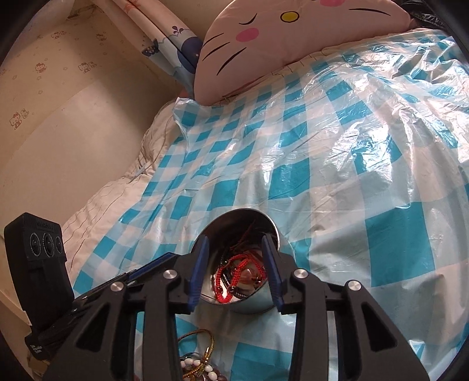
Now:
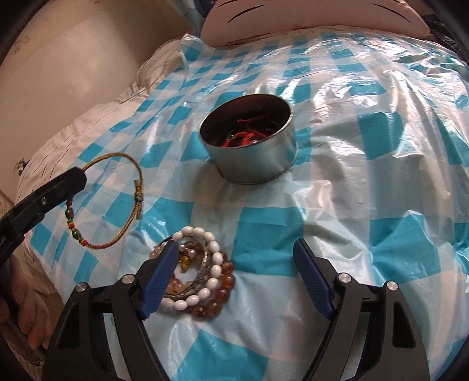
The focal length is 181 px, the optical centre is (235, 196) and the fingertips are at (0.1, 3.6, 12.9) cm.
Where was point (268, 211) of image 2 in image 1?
[260, 351]
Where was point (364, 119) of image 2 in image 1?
[374, 224]
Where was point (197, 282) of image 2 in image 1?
out of view
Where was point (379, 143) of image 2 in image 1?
[390, 264]
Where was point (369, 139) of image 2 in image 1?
[378, 256]
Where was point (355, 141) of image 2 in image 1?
[361, 261]
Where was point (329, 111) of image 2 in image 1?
[332, 208]
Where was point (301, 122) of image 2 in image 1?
[299, 229]
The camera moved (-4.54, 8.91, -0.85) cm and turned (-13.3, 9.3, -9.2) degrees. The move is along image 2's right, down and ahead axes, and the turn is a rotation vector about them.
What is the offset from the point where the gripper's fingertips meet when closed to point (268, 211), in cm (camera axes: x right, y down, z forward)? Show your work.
Same point in image 1: (260, 351)
Lens distortion: too large to triangulate
Estimated depth ≈ 14.5 cm
Right of the camera = (x − centre x) × depth ÷ focal length = (268 − 235) × 14.5 ÷ 181 = 2.6 cm
Down from the camera = (y − centre y) × depth ÷ focal length = (211 − 196) × 14.5 ÷ 181 = 1.2 cm
Offset = (right, down, depth) − fingertips = (2.6, 1.2, 14.5) − (0.1, 3.6, 12.9) = (2.5, -2.4, 1.6) cm
If I closed now, would that point be between the fingertips? no
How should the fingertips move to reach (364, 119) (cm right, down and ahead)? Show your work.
Same point in image 1: (374, 224)
Lens distortion: too large to triangulate
Estimated depth ≈ 13.8 cm
Right of the camera ≈ 13.3 cm
Down from the camera ≈ -8.0 cm
Offset = (right, down, depth) − fingertips = (13.3, -8.0, 13.8) − (0.1, 3.6, 12.9) = (13.2, -11.6, 0.9) cm
If I closed now, would that point be between the fingertips? no
